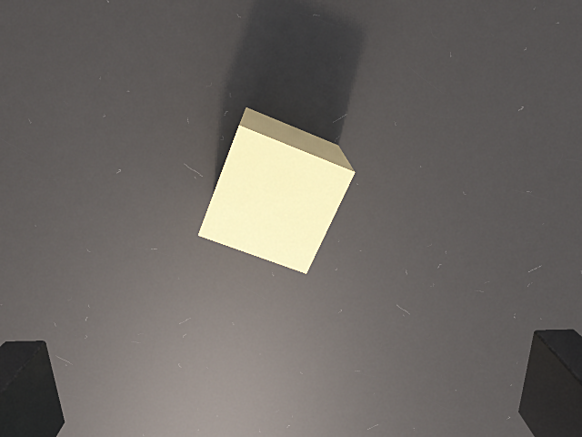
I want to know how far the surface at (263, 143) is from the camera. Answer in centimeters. It's roughly 21.3 cm from the lens.
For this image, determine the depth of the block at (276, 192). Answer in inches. Roughly 8.7 in from the viewpoint.
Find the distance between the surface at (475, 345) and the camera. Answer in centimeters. The depth is 33.5 cm.
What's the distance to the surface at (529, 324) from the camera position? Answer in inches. Maybe 13.0 in.
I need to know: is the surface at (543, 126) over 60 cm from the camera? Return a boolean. false
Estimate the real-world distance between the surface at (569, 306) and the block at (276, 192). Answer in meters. Close to 0.245 m.
